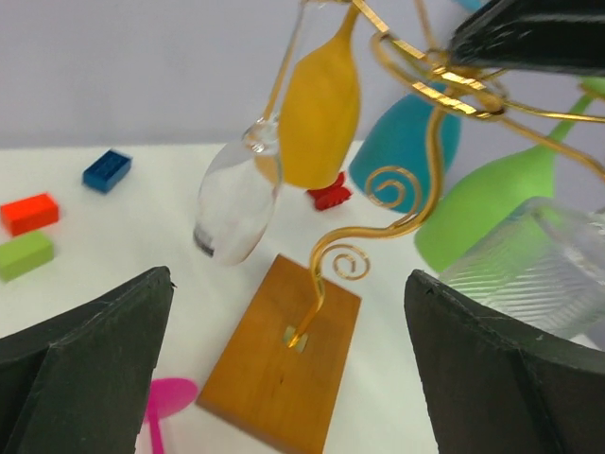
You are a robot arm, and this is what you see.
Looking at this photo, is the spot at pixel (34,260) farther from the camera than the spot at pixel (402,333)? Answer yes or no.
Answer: no
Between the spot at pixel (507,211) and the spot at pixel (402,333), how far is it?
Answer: 272 mm
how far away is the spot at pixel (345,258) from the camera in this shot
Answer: 583 mm
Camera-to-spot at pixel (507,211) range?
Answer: 302 mm
